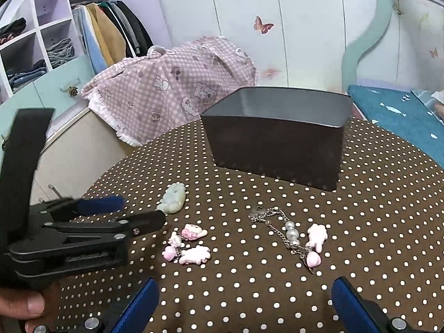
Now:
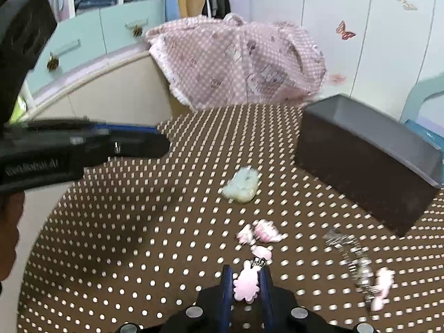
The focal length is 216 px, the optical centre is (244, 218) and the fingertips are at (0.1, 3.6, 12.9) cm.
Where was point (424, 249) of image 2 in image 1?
[364, 193]
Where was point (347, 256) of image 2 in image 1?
[272, 226]
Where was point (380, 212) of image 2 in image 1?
[303, 177]
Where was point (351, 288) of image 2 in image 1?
[284, 253]
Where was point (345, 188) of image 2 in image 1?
[265, 169]
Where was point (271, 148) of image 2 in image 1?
[196, 158]
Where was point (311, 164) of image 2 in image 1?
[229, 160]
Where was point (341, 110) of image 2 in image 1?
[246, 100]
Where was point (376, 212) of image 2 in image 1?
[300, 178]
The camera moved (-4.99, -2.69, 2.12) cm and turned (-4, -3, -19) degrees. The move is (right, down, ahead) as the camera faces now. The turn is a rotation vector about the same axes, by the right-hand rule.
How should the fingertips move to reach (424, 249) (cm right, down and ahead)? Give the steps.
Same point in image 1: (364, 193)
Lens distortion: too large to triangulate
Depth by eye ≈ 15.7 cm
Right of the camera ≈ 18.0 cm
Down from the camera ≈ 3.1 cm
From the fingertips = (right, down, depth) - fingertips = (18.0, 3.1, 15.7) - (0.1, 3.6, 12.9) = (17.9, -0.5, 2.8) cm
Would the fingertips close on that exact spot? no
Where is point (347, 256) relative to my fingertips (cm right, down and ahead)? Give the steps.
Same point in image 1: (272, 226)
Lens distortion: too large to triangulate
Depth by eye ≈ 15.8 cm
Right of the camera ≈ 8.2 cm
Down from the camera ≈ 3.1 cm
From the fingertips = (right, down, depth) - fingertips = (8.2, 3.1, 15.8) - (0.1, 3.6, 12.9) = (8.1, -0.5, 2.9) cm
Would the fingertips close on that exact spot? no
